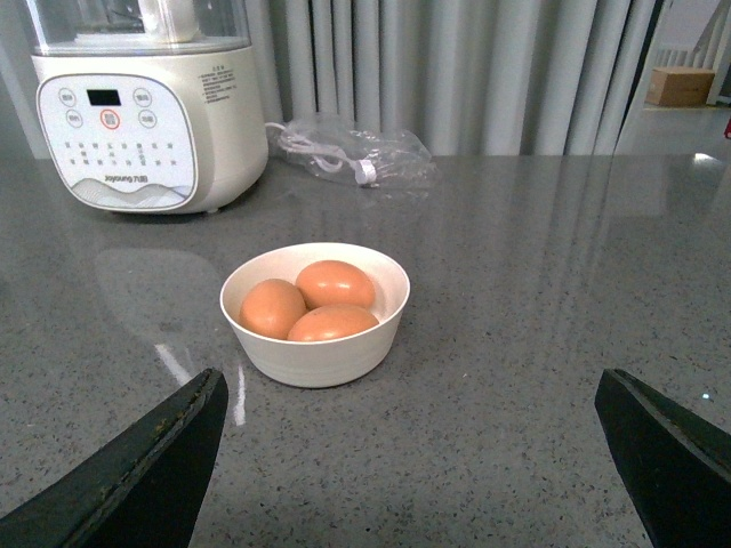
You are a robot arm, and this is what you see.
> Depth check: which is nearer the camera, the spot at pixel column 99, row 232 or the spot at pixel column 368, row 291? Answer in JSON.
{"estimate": "spot at pixel column 368, row 291"}
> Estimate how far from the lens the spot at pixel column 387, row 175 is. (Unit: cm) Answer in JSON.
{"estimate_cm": 57.5}
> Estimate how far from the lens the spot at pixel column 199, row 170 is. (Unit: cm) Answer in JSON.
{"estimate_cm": 44.7}
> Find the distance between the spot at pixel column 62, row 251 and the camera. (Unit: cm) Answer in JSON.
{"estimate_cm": 44.1}
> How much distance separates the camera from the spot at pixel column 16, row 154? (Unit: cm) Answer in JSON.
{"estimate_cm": 74.3}
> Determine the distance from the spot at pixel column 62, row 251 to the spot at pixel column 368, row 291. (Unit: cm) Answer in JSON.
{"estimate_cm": 32.9}
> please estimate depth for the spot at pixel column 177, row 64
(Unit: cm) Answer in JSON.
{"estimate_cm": 41.0}
